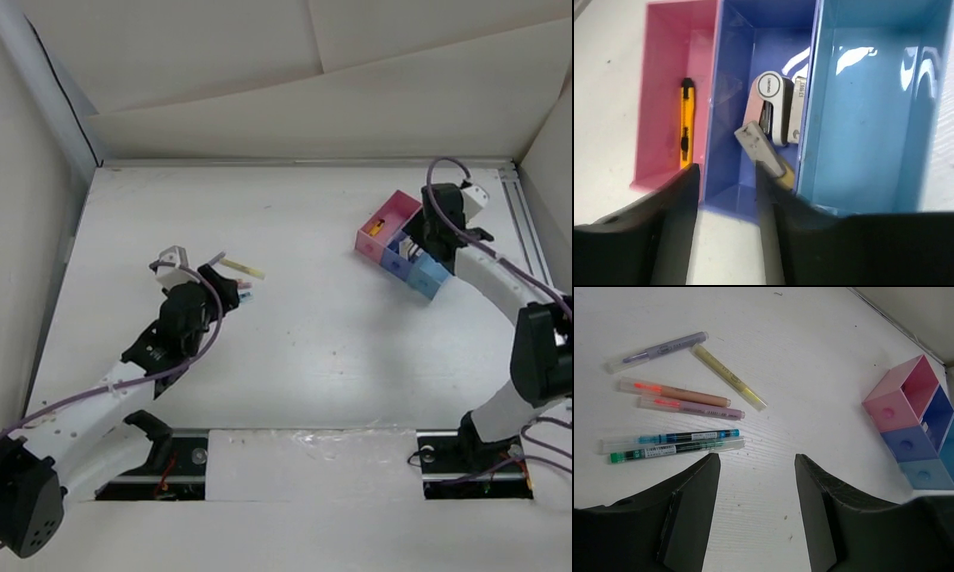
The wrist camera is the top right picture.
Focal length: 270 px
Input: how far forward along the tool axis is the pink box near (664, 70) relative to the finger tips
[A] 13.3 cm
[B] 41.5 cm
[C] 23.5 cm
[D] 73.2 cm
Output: A
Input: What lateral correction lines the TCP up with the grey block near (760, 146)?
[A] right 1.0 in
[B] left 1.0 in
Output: A
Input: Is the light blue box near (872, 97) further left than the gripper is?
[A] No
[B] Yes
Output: A
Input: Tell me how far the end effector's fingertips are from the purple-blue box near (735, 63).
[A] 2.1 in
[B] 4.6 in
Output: B
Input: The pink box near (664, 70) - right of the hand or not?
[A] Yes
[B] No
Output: B
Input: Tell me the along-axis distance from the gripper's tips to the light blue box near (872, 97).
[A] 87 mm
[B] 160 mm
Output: A
